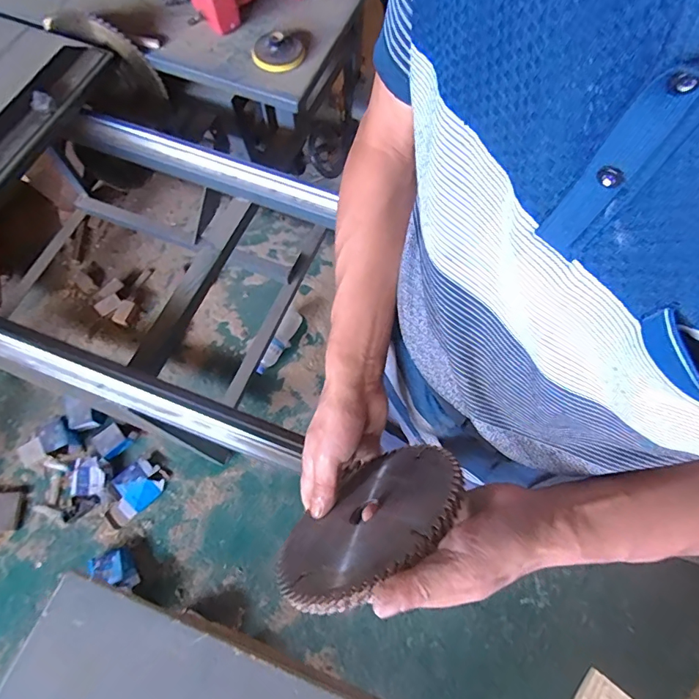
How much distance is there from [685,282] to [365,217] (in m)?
0.279

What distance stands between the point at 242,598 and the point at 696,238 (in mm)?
1290

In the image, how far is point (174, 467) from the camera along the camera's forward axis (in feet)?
4.287

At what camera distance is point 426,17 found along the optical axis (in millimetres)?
261

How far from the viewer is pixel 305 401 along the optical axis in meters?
1.409

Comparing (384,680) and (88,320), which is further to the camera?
(88,320)

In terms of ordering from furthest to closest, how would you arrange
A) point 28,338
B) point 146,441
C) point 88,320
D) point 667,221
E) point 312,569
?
1. point 88,320
2. point 146,441
3. point 28,338
4. point 312,569
5. point 667,221

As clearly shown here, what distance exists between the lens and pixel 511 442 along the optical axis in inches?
13.84

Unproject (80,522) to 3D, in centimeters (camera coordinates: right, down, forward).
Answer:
(-72.7, 46.6, 124.3)

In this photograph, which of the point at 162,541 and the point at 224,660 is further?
the point at 162,541

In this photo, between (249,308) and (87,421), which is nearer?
(87,421)

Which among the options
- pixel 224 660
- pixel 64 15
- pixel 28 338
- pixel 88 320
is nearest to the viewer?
pixel 224 660

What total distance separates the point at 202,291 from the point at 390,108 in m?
0.535

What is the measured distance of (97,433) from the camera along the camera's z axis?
1306mm

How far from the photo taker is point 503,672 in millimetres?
1141

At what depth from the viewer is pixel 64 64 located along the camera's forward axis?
82.2 cm

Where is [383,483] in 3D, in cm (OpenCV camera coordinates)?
(3.0, 12.0, 41.0)

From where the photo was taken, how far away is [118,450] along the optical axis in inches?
51.32

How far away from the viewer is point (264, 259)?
1583 millimetres

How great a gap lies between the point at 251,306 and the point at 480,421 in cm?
125.9

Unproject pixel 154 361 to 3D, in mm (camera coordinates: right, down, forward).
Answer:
(-326, 20, 767)

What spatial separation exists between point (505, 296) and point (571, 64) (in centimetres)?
12.6

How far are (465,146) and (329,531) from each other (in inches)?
12.51
